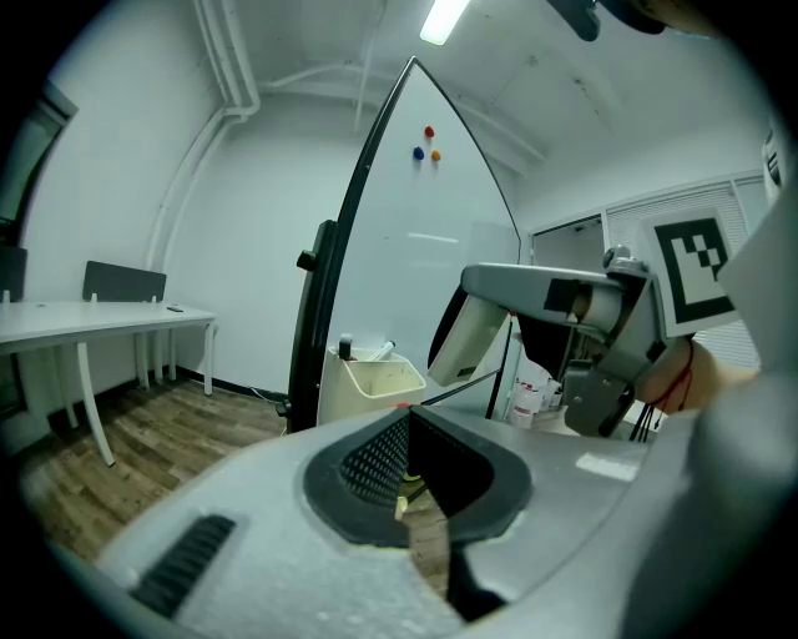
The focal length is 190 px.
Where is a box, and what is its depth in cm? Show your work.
Location: (373, 373)
Opposite edges: (320, 386), (424, 390)
Size in pixels = √((424 - 320)² + (390 - 386)²) = 104 px
Real size ≈ 14.2 cm
Depth = focal length × real size / size in pixels = 190 × 14.2 / 104 = 25.9 cm
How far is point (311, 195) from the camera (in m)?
1.508
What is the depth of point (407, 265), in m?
0.343
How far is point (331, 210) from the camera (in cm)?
157.7
